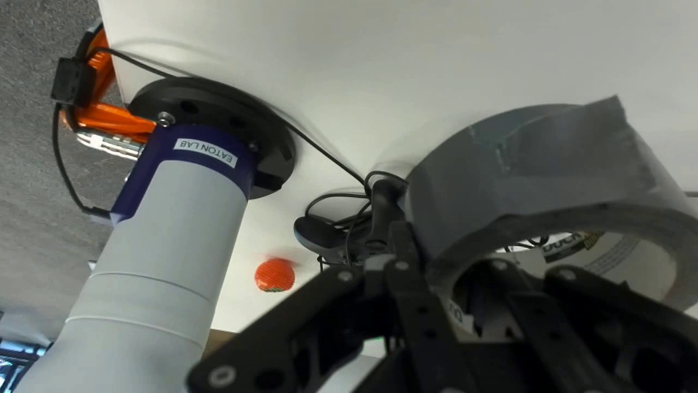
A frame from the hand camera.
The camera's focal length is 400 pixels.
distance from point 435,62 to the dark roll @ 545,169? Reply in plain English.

~8.2 inches

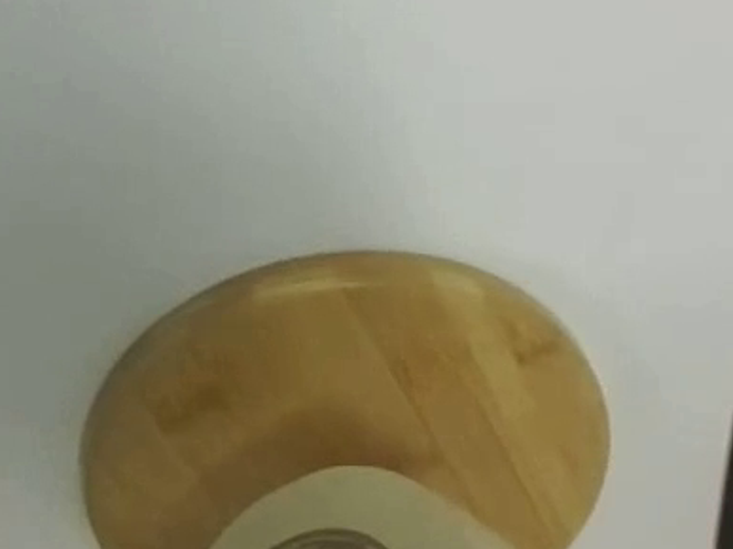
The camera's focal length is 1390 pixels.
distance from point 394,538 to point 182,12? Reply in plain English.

~5.7 inches

